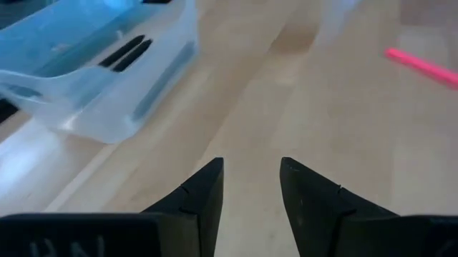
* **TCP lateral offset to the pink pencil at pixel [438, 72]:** Right: 0.191m.
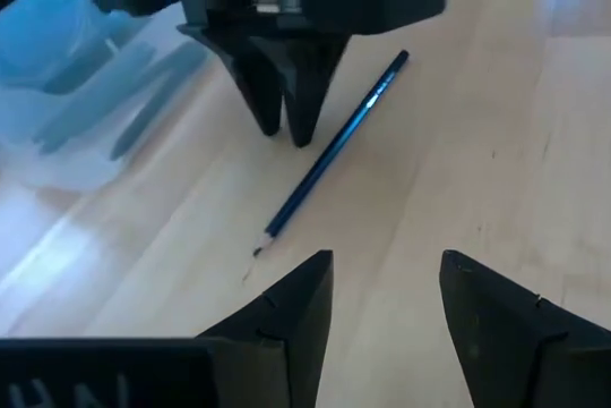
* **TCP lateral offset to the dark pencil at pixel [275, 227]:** Left: 0.054m.
